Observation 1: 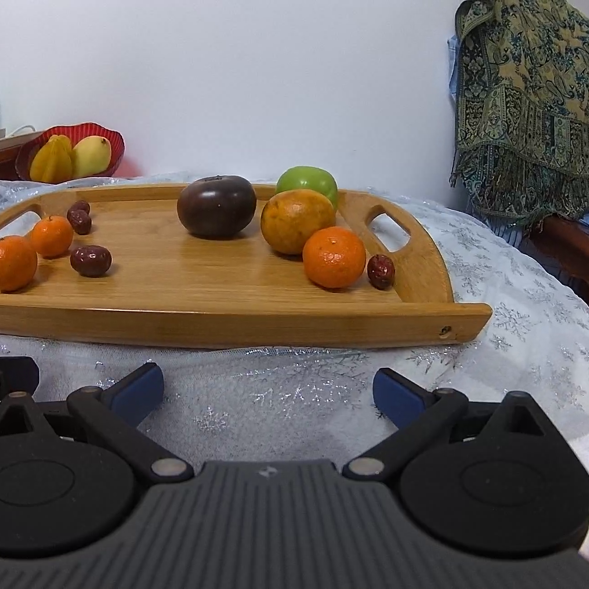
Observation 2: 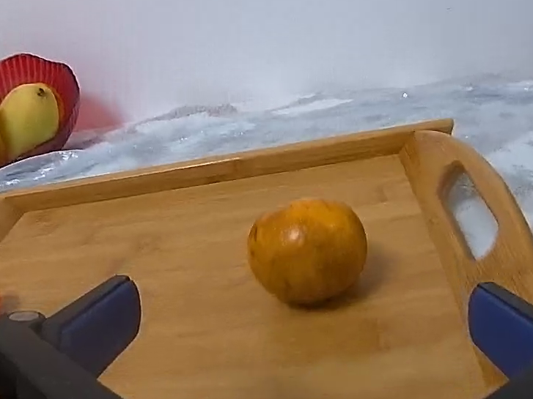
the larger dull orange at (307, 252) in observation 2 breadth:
52 millimetres
